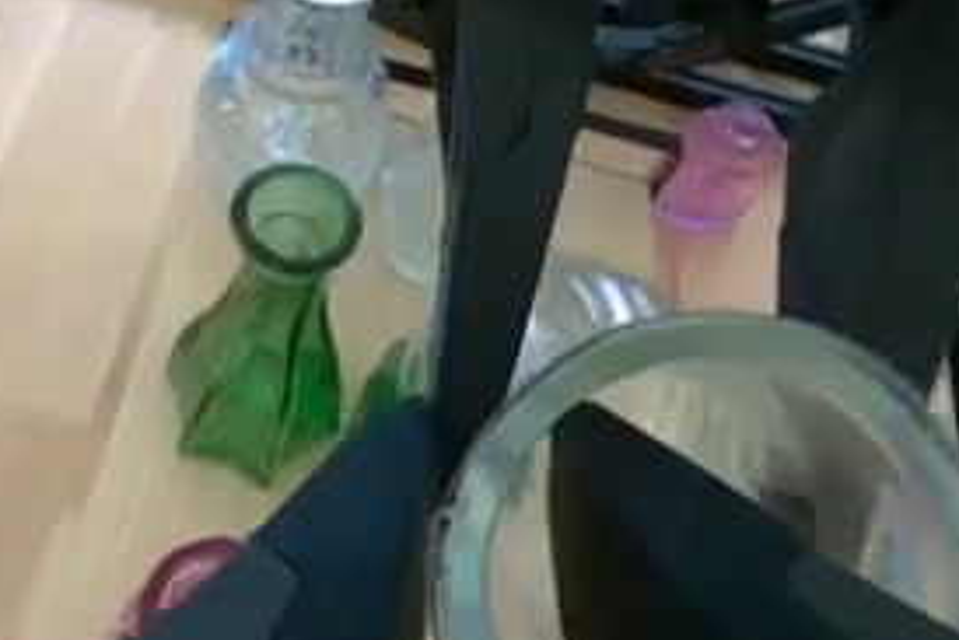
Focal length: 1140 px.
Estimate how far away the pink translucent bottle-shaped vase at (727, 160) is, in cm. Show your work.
True size ≈ 8.0 cm
Edges: (699, 232), (750, 105)
Size in the image = √((750 − 699)² + (232 − 105)²) = 137 px
Depth = focal length × true size ÷ size in the image = 1140 × 8.0 ÷ 137 = 66.6 cm
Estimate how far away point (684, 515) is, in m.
0.078
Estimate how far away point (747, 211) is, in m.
0.673
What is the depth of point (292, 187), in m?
0.320
